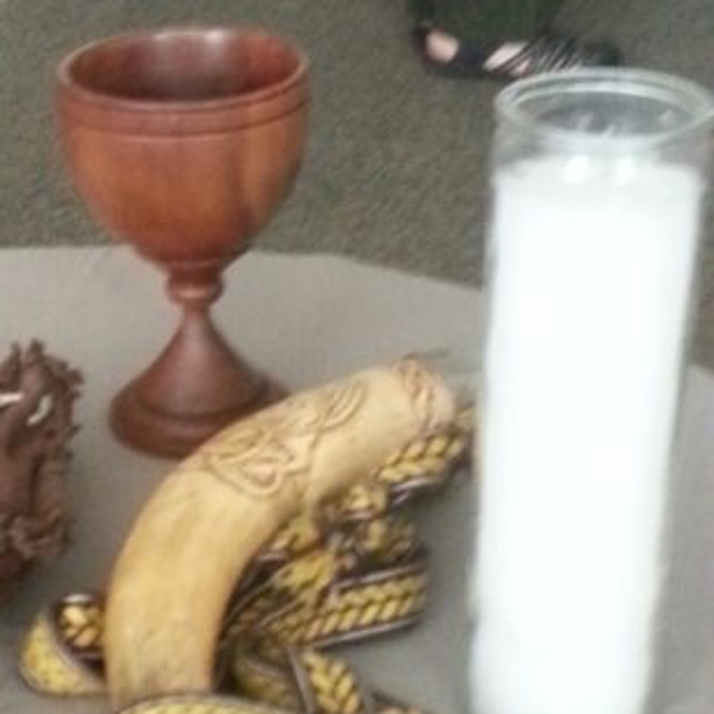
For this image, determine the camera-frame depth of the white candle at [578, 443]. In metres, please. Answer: Around 0.866 metres.
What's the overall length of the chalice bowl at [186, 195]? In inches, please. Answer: Around 5.9 inches.
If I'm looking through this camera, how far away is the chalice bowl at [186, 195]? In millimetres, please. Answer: Around 1018 millimetres.
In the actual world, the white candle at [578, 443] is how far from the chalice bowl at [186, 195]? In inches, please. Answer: Around 8.3 inches.
